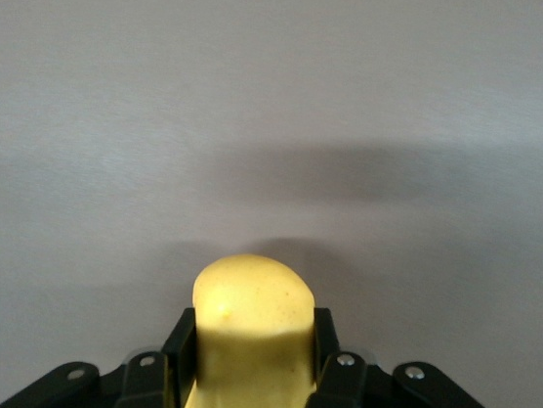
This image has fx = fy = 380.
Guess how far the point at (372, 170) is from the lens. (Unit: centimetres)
Approximately 19.1 centimetres
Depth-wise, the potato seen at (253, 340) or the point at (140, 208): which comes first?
The potato seen at (253, 340)
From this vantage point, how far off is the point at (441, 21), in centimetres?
Approximately 18.4 centimetres
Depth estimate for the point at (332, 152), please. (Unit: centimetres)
Approximately 19.0 centimetres
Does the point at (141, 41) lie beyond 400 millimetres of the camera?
No
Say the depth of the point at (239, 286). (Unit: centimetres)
Approximately 14.2 centimetres
